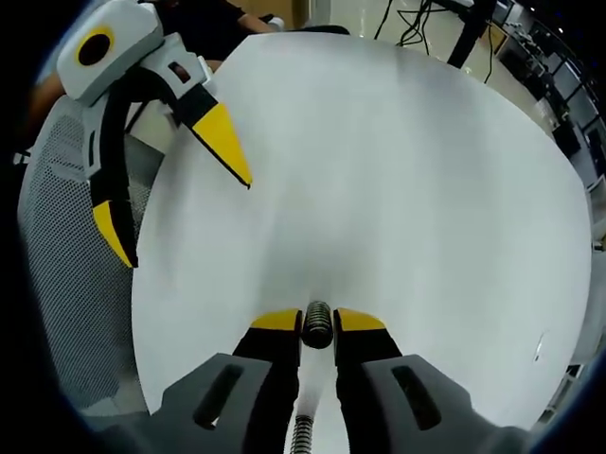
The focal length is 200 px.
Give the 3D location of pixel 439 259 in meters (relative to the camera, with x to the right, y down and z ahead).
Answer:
(0.105, 0.028, 0.138)

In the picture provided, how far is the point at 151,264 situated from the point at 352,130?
0.744 ft

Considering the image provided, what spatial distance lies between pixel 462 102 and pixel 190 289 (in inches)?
15.03

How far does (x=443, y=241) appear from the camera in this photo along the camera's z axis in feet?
0.461

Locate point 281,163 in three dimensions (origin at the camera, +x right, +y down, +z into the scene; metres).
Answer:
(-0.024, -0.052, 0.159)

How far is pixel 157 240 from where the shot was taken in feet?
0.489

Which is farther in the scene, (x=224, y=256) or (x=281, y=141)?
(x=281, y=141)

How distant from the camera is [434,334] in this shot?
4.89 inches

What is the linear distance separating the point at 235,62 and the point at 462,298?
0.386 m

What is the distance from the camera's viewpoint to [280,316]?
10.1 centimetres

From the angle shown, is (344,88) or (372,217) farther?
(344,88)

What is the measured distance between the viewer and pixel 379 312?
0.132 metres

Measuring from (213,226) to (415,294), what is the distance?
6.62 inches

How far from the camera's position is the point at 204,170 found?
0.530 ft

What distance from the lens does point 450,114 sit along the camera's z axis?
0.170 m

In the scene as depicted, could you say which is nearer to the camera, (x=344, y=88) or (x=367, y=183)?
(x=367, y=183)

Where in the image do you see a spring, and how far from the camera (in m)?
[317, 325], 0.102 m

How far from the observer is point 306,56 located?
0.644 feet
